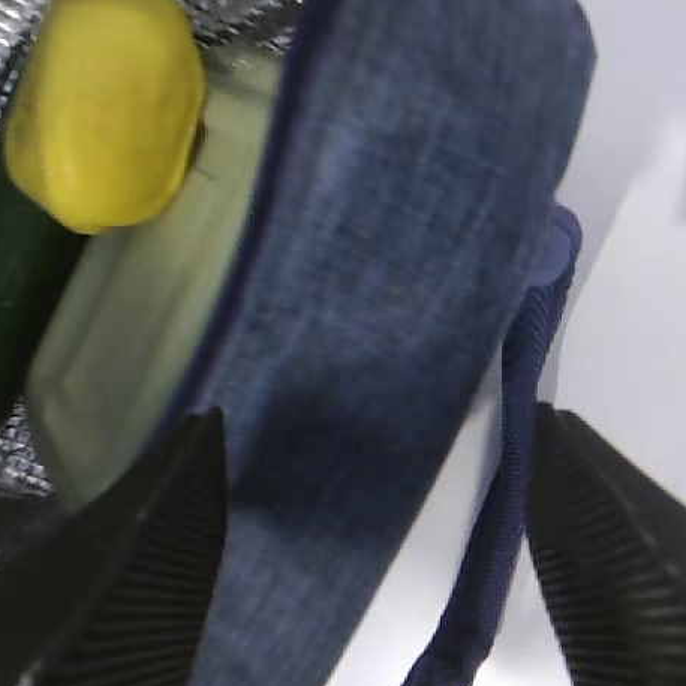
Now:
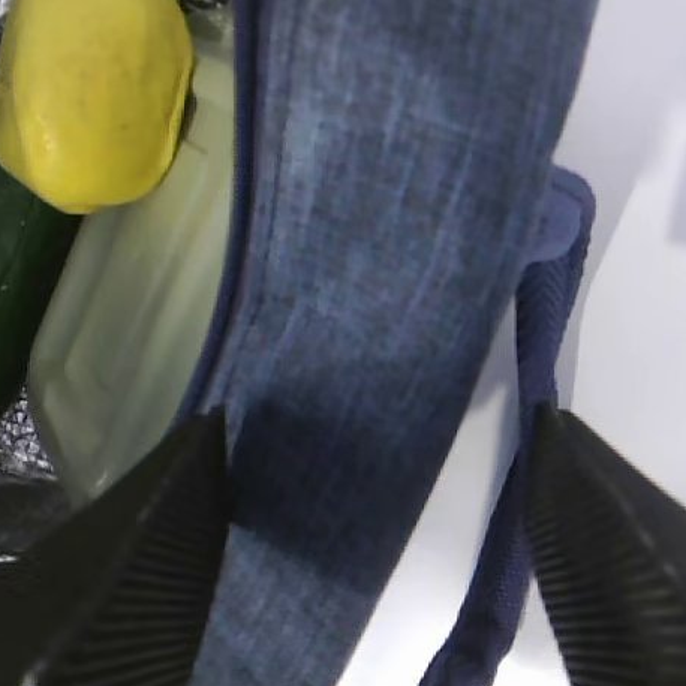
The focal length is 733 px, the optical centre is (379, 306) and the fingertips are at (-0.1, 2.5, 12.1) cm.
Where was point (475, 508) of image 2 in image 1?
[457, 520]
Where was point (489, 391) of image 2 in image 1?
[480, 405]
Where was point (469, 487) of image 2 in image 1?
[451, 501]
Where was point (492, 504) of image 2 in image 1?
[474, 515]
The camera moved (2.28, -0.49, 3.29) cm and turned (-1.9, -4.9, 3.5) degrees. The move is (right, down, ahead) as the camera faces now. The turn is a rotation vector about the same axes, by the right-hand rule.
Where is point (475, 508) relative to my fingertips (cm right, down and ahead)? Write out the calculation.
Match in image 1: (457, 520)
Lens distortion: small
With the camera's turn undone = (457, 520) rotated by (1.9, 4.9, -3.5) degrees = (532, 489)
Parallax in x = 532 - 475 = 57 px
Pixels from centre = 532 - 379 = 153 px
Depth = (focal length · move right - pixels from centre · move ahead) / parallax = (733 · 2.28 - 153 · 3.29) / 57 = (1671.24 - 503.37) / 57 = 1167.87 / 57 = 20.5 cm
Right of the camera = (x - centre x) · depth / focal length = (475 - 379) · 20.5 / 733 = 2.7 cm
Down from the camera = (y - centre y) · depth / focal length = (508 - 306) · 20.5 / 733 = 5.6 cm
From the fingertips = (right, down, depth) - fingertips = (2.7, 5.6, 20.5) - (-0.1, 2.5, 12.1) = (2.8, 3.1, 8.4) cm
Between the fingers? no
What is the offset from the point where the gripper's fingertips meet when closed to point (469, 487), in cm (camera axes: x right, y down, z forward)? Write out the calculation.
Match in image 1: (451, 501)
Lens distortion: small
With the camera's turn undone = (451, 501) rotated by (1.9, 4.9, -3.5) degrees = (525, 471)
Parallax in x = 525 - 469 = 56 px
Pixels from centre = 525 - 379 = 146 px
Depth = (focal length · move right - pixels from centre · move ahead) / parallax = (733 · 2.28 - 146 · 3.29) / 56 = (1671.24 - 480.34) / 56 = 1190.9 / 56 = 21.3 cm
Right of the camera = (x - centre x) · depth / focal length = (469 - 379) · 21.3 / 733 = 2.6 cm
Down from the camera = (y - centre y) · depth / focal length = (487 - 306) · 21.3 / 733 = 5.3 cm
From the fingertips = (right, down, depth) - fingertips = (2.6, 5.3, 21.3) - (-0.1, 2.5, 12.1) = (2.7, 2.8, 9.2) cm
Between the fingers? no
